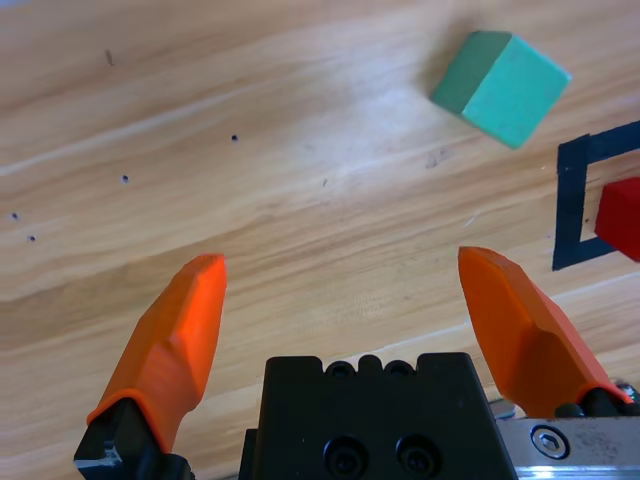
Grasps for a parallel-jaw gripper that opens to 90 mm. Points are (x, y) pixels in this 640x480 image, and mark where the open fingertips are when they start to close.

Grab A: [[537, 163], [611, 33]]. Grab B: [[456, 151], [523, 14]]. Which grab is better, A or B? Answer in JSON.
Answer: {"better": "B", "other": "misses"}

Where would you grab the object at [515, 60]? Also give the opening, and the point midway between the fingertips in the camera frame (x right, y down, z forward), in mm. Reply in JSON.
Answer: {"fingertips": [[454, 143], [524, 22]], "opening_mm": 66, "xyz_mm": [90, -84, 210]}

